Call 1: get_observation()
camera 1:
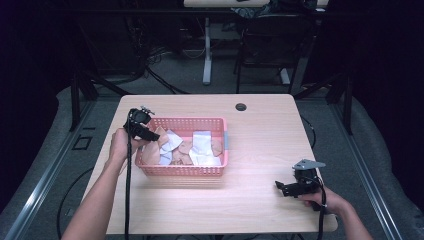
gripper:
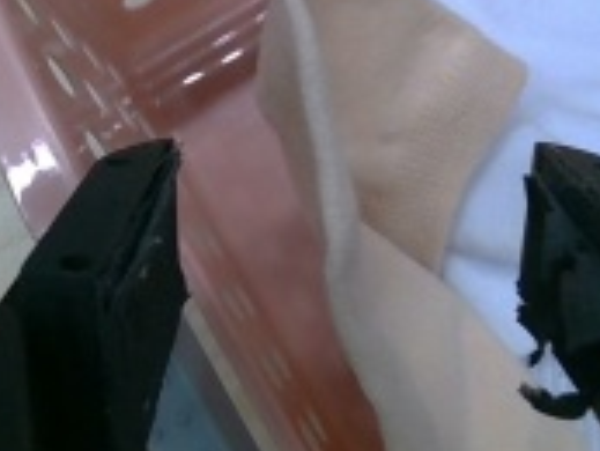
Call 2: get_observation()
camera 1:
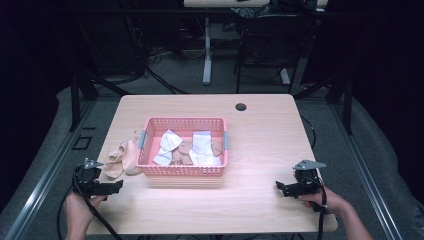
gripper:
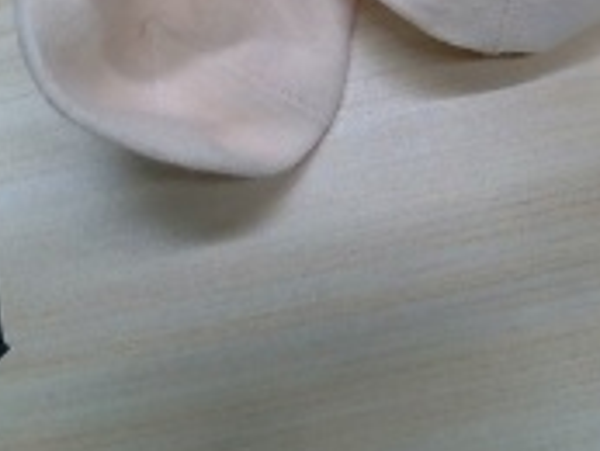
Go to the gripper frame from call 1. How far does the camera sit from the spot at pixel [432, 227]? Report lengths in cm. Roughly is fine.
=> 16 cm.
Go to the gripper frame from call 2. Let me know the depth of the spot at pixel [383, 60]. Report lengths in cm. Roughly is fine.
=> 16 cm.
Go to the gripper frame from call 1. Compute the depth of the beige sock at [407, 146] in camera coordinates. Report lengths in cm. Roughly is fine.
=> 15 cm.
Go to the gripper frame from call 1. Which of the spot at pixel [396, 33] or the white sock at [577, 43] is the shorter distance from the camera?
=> The spot at pixel [396, 33].
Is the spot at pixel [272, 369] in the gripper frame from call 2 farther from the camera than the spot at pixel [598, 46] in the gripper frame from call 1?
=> No.
